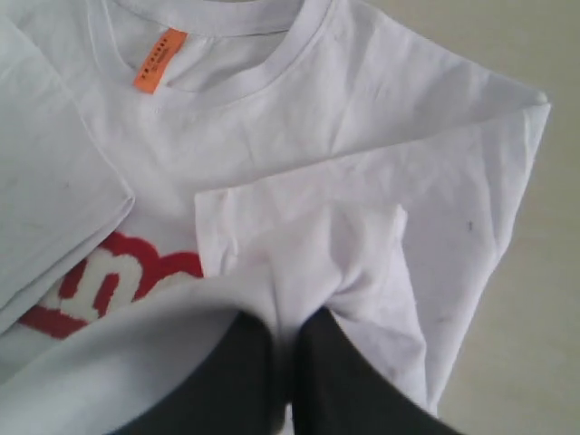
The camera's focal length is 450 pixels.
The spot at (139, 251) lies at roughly 26.6cm from the camera.
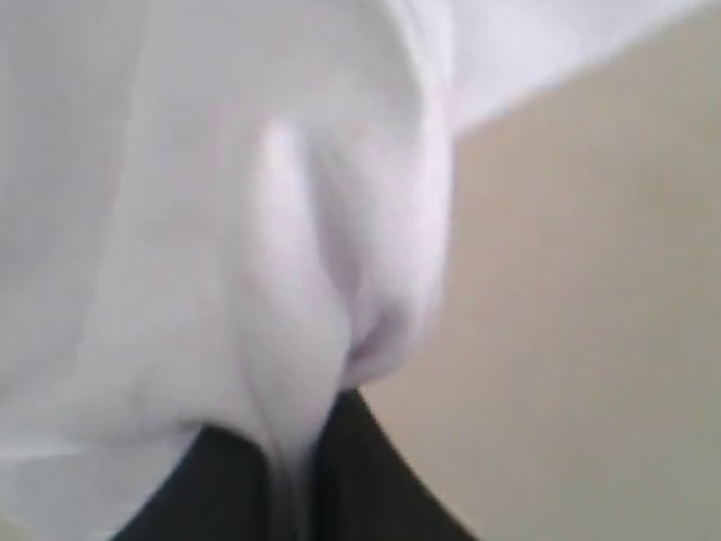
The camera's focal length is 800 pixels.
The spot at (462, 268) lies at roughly 16.8cm from the camera.
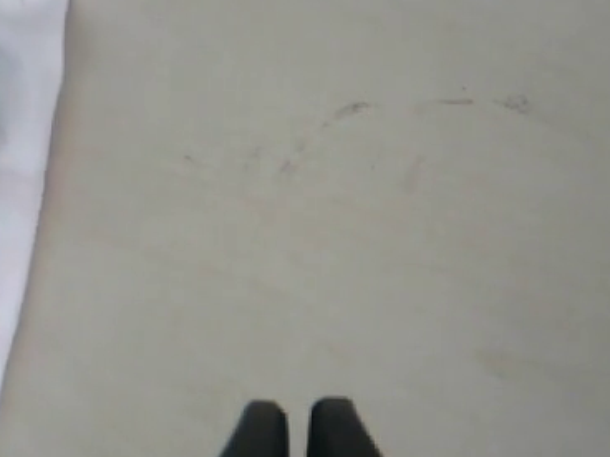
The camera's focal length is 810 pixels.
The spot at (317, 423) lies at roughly 10.8cm from the camera.
